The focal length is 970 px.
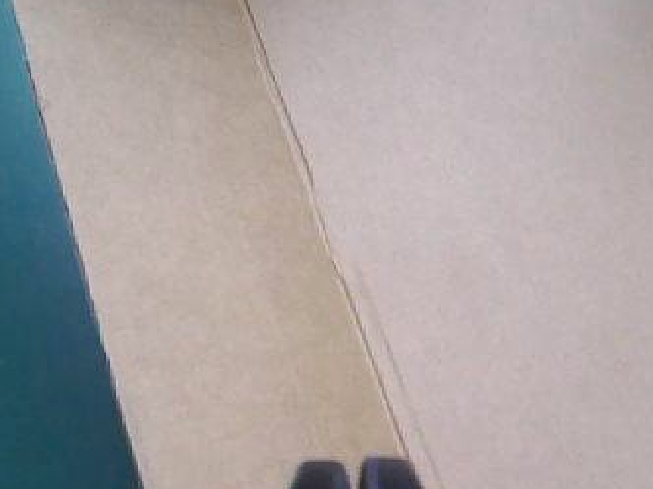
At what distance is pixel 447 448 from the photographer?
34.4 centimetres

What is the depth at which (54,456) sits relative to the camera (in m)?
0.348

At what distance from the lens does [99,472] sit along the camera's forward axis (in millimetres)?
344

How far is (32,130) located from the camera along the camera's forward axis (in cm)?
45.0

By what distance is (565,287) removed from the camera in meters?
0.384

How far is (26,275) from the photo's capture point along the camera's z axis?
399 millimetres
